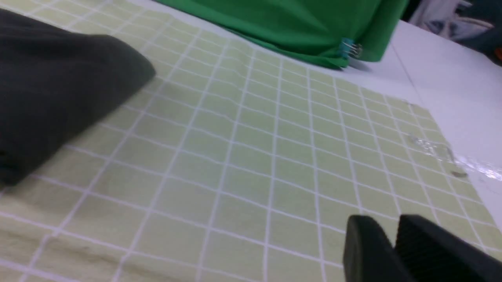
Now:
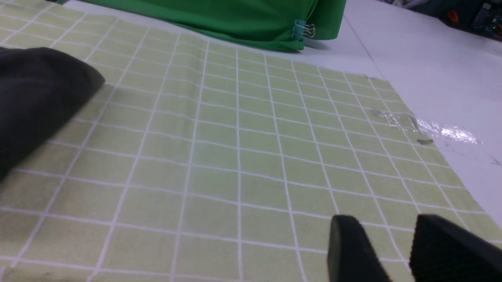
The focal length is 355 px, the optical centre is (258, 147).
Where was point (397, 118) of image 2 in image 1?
[433, 147]
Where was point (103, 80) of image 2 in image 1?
[154, 72]
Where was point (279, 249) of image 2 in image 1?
[304, 259]
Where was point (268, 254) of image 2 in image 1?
[293, 263]
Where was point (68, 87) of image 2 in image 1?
[122, 76]
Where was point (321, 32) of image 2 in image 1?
[366, 54]
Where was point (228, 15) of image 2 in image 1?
[277, 26]
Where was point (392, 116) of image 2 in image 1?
[429, 144]
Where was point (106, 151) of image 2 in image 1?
[150, 140]
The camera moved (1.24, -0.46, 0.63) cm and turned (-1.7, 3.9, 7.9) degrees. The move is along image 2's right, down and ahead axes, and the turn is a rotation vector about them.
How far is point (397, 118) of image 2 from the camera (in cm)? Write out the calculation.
Match in image 1: (433, 147)
Lens distortion: small
Corrected for the turn = (433, 147) rotated by (1.7, -3.9, -7.9) degrees = (402, 115)
Parallax in x = 402 - 397 = 5 px, too small to triangulate
Estimated depth ≈ 55.7 cm
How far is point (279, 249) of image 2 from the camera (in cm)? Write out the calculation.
Match in image 1: (304, 259)
Lens distortion: small
Corrected for the turn = (304, 259) rotated by (1.7, -3.9, -7.9) degrees = (293, 241)
Parallax in x = 293 - 279 = 14 px
Pixels from centre = 293 - 258 = 35 px
Depth = (focal length * move right - pixels from centre * move ahead) / parallax = (355 * 1.24 - 35 * 0.63) / 14 = (440.2 - 22.05) / 14 = 418.15 / 14 = 29.9 cm
